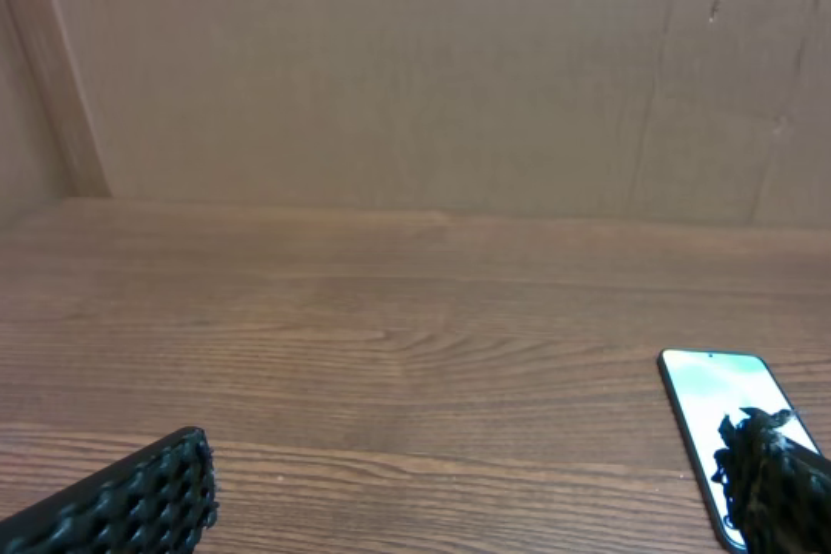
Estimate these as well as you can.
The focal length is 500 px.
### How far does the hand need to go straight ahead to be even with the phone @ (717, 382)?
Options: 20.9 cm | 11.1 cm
20.9 cm

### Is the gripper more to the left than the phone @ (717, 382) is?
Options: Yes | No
Yes

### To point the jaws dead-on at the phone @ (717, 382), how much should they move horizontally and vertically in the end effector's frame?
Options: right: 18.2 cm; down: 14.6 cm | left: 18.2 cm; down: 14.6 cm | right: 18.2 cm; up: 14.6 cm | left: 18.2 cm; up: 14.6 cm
right: 18.2 cm; down: 14.6 cm

